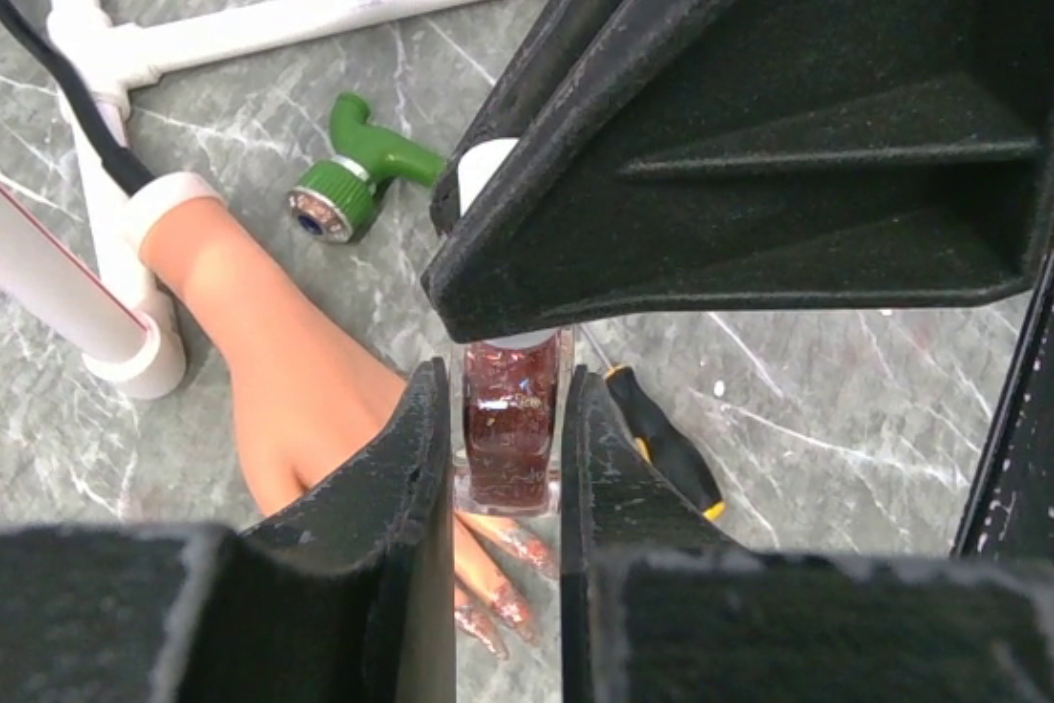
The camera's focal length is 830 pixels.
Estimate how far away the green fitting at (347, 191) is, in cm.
45.3
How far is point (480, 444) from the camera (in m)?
0.134
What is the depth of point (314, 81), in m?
0.485
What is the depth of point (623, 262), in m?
0.118
